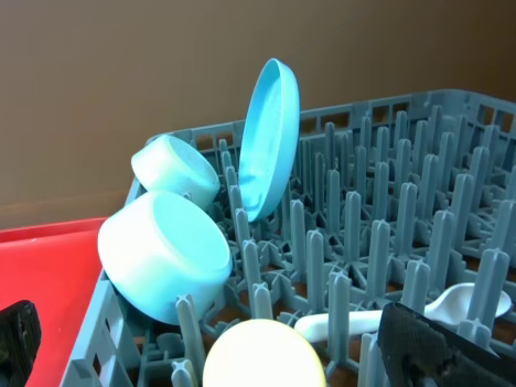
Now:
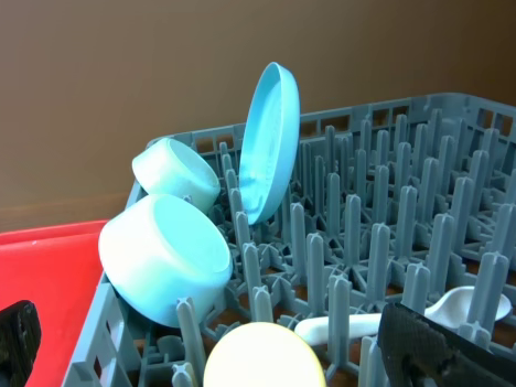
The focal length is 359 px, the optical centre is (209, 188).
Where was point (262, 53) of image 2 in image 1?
[262, 49]
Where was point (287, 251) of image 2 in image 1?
[286, 249]
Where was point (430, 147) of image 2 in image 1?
[430, 143]
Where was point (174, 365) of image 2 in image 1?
[174, 362]
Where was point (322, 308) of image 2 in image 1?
[322, 305]
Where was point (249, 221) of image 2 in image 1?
[249, 218]
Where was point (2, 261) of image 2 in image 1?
[1, 259]
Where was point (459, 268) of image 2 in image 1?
[459, 265]
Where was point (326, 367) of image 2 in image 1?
[326, 364]
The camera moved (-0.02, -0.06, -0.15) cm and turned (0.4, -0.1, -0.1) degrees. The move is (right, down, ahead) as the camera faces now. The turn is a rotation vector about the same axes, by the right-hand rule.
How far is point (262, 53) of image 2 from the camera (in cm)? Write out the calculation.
Match in image 1: (262, 49)
Lens distortion: small
Corrected for the turn = (262, 49) rotated by (-0.4, 0.1, 0.1) degrees = (263, 52)
Parallax in x = 263 − 262 = 1 px, too small to triangulate
Estimated depth ≈ 55.0 cm
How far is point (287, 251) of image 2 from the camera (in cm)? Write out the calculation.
Match in image 1: (286, 249)
Lens distortion: small
Corrected for the turn = (286, 249) rotated by (-0.4, 0.1, 0.1) degrees = (287, 252)
Parallax in y = 252 − 251 = 1 px, too small to triangulate
Estimated depth ≈ 40.9 cm
